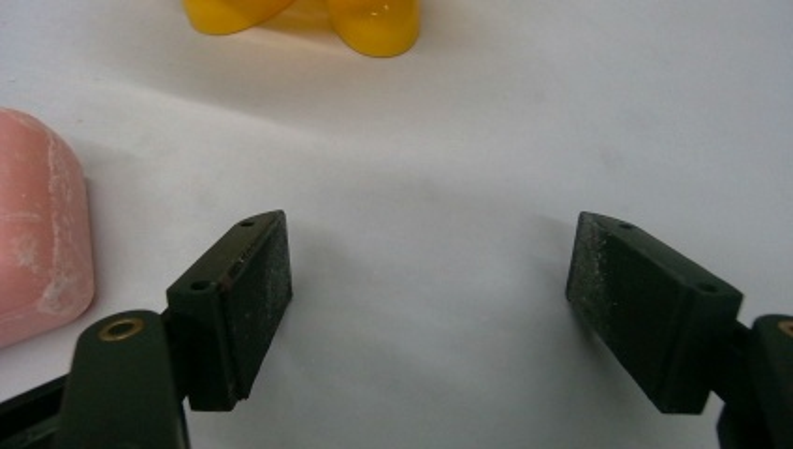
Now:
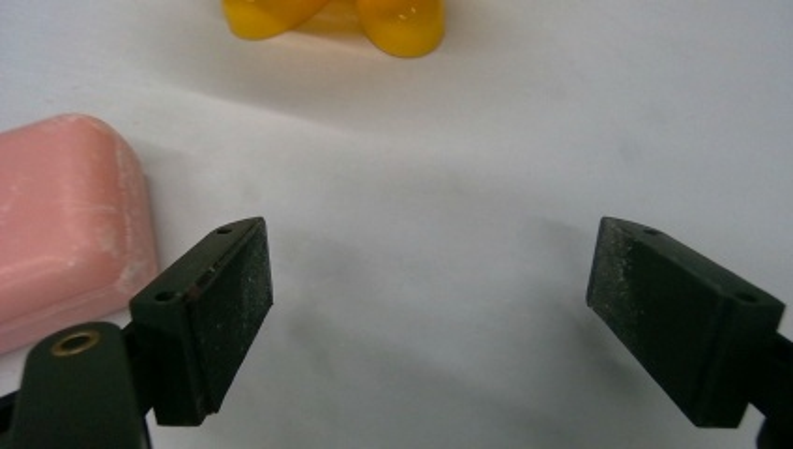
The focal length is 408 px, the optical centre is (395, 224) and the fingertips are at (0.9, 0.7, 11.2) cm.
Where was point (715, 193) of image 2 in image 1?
[700, 202]
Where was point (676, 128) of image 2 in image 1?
[658, 134]
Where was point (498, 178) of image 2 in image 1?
[475, 184]
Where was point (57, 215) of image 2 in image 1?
out of view
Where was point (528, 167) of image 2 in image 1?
[506, 173]
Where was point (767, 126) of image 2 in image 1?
[750, 134]
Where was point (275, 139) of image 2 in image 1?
[236, 141]
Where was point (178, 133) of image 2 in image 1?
[127, 133]
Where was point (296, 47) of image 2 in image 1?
[261, 44]
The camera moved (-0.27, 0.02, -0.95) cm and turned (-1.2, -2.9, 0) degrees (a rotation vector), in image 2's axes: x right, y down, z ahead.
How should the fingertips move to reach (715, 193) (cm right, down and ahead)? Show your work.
Same point in image 1: (700, 202)
Lens distortion: small
Corrected for the turn = (700, 202) rotated by (1.2, 2.9, 0) degrees = (734, 192)
Parallax in x = 734 - 715 = 19 px
Pixels from centre = 734 - 395 = 339 px
Depth = (focal length * move right - pixels from centre * move ahead) / parallax = (408 * (-0.27) - 339 * (-0.95)) / 19 = (-110.16 - (-322.05)) / 19 = 211.89 / 19 = 11.2 cm
Right of the camera = (x - centre x) * depth / focal length = (715 - 395) * 11.2 / 408 = 8.8 cm
Down from the camera = (y - centre y) * depth / focal length = (193 - 224) * 11.2 / 408 = -0.9 cm
From the fingertips = (right, down, depth) - fingertips = (8.8, -0.9, 11.2) - (0.9, 0.7, 11.2) = (7.9, -1.6, 0.0) cm
Between the fingers? no
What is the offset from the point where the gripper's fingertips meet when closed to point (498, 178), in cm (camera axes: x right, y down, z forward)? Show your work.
Same point in image 1: (475, 184)
Lens distortion: small
Corrected for the turn = (475, 184) rotated by (1.2, 2.9, 0) degrees = (497, 175)
Parallax in y = 175 - 178 = -3 px, too small to triangulate
Estimated depth: about 12.6 cm
Right of the camera = (x - centre x) * depth / focal length = (498 - 395) * 12.6 / 408 = 3.2 cm
Down from the camera = (y - centre y) * depth / focal length = (178 - 224) * 12.6 / 408 = -1.4 cm
From the fingertips = (right, down, depth) - fingertips = (3.2, -1.4, 12.6) - (0.9, 0.7, 11.2) = (2.3, -2.1, 1.4) cm
Between the fingers? no
